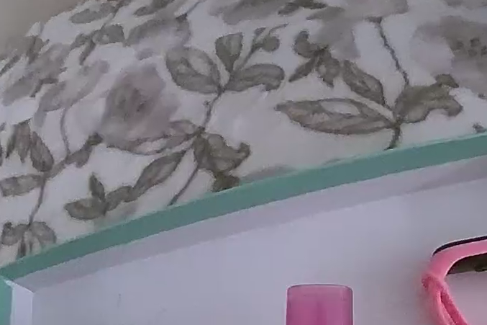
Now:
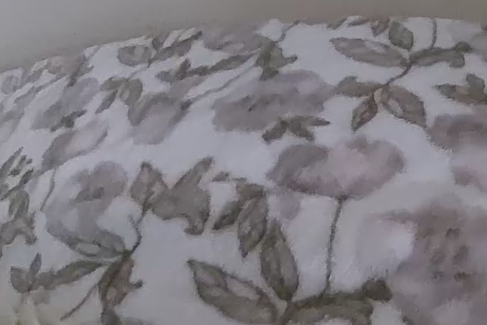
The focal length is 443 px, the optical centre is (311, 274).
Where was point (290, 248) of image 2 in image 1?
[43, 141]
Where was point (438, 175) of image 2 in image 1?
[127, 62]
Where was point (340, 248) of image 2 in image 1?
[68, 126]
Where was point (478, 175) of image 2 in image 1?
[153, 49]
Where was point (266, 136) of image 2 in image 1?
[32, 94]
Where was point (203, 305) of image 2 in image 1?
[5, 199]
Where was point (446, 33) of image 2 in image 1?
out of view
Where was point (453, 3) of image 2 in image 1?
out of view
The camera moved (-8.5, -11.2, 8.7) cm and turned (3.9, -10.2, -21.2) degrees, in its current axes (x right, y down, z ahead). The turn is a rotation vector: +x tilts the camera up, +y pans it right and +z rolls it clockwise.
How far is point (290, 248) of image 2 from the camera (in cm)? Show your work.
In image 1: (43, 141)
Lens distortion: too large to triangulate
Depth by eye ~ 20.0 cm
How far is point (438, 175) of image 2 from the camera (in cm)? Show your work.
In image 1: (127, 62)
Lens distortion: too large to triangulate
Depth by eye ~ 21.1 cm
